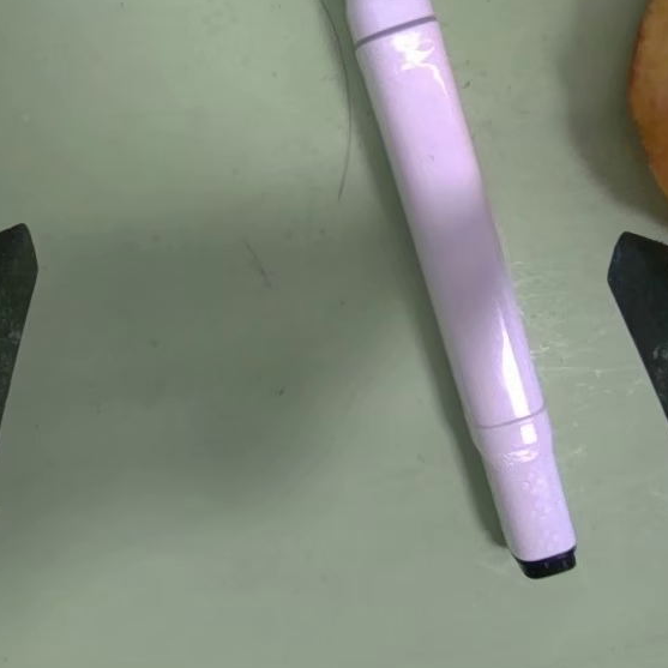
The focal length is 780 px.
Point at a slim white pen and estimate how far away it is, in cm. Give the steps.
Pixel: (440, 199)
Opposite edges: (405, 217), (485, 195)
Span in the image = √((485 − 405)² + (217 − 195)²) = 83 px
Real span ≈ 1.6 cm
Distance from the camera = focal length × real span / span in the image = 780 × 1.6 / 83 = 15.0 cm
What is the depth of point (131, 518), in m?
0.172
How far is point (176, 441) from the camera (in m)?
0.170
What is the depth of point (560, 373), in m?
0.170
